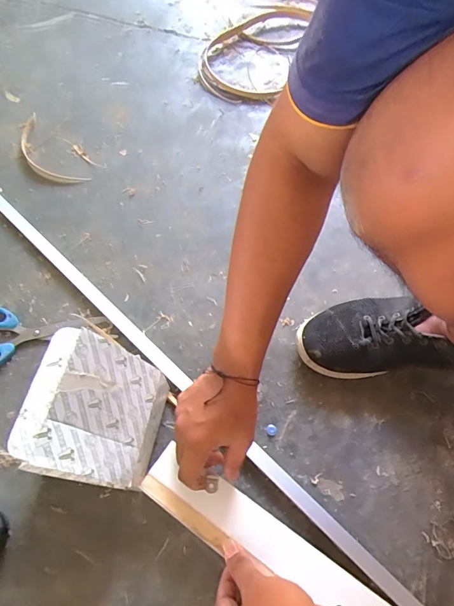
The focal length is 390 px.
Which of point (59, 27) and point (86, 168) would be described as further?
point (59, 27)

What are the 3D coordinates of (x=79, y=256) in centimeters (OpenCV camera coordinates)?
(-22.7, -7.1, 59.5)

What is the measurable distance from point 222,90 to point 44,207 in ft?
1.45

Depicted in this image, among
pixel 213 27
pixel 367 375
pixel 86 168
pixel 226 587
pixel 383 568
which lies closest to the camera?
pixel 226 587

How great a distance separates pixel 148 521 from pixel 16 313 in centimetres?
33.5

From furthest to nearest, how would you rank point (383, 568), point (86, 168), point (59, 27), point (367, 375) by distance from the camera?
point (59, 27)
point (86, 168)
point (367, 375)
point (383, 568)

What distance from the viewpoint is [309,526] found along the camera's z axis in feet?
1.41

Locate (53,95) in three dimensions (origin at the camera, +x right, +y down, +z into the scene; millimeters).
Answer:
(-358, -426, 792)

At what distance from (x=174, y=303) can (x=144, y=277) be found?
0.06 m

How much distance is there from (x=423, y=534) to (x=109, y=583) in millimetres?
352

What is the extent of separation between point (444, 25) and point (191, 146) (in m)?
0.60

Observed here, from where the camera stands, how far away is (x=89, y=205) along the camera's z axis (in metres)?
0.64

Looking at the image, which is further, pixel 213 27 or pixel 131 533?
pixel 213 27

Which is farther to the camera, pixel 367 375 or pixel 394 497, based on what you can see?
pixel 367 375

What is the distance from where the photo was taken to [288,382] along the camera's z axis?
20.34 inches

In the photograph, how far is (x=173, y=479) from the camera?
42.0 centimetres

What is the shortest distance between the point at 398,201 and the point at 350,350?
1.066ft

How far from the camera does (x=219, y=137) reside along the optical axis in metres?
0.74

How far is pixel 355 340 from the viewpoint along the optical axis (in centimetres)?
49.7

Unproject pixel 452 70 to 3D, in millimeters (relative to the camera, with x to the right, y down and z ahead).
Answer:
(97, -100, 166)

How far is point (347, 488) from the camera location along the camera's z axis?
1.500ft

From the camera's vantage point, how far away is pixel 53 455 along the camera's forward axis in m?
0.32

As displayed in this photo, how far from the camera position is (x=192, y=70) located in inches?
32.91
